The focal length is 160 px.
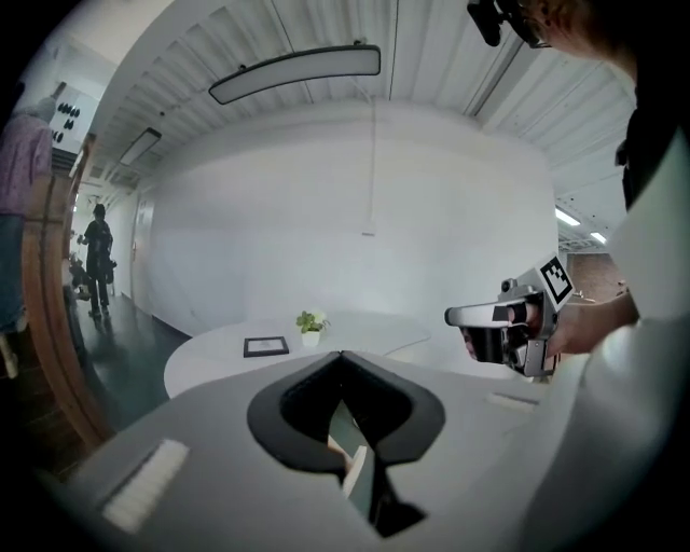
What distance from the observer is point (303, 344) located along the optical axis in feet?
1.96

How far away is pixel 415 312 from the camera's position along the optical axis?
112.5 centimetres

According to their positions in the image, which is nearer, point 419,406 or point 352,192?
point 419,406

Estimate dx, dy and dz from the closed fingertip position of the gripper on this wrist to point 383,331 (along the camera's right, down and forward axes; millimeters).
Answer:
(204, 248, 696)

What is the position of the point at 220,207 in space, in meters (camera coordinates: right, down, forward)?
(-1.173, -0.639, 1.287)

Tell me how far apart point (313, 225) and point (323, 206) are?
0.17 metres

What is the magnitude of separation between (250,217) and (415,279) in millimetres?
1425

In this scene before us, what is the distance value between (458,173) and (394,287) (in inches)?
42.74

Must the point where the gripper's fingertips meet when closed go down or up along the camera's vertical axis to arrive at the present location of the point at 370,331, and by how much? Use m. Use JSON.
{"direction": "down", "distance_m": 0.240}

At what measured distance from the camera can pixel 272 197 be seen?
1218mm

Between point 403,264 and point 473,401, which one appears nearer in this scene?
point 473,401

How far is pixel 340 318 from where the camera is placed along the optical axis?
37.45 inches

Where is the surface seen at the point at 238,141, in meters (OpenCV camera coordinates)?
(-1.073, -1.370, 1.234)

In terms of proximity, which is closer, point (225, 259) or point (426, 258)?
point (426, 258)

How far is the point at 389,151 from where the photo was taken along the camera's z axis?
1090 millimetres

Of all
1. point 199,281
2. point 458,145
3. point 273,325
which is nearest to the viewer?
point 273,325

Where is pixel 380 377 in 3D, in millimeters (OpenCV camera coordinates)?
(18, 51, 70)

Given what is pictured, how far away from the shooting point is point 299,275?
1.22 m

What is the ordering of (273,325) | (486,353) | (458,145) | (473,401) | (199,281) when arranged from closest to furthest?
1. (473,401)
2. (486,353)
3. (273,325)
4. (458,145)
5. (199,281)

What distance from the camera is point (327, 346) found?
60.1cm

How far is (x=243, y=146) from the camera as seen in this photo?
123.0cm

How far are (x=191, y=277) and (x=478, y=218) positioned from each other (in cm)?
274.7

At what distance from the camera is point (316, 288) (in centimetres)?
120.8

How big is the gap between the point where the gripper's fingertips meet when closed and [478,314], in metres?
0.16

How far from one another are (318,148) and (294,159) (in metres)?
0.22

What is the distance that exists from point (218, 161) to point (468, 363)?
3112mm

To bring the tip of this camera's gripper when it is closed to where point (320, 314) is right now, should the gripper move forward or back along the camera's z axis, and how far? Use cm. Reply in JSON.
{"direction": "forward", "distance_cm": 48.7}
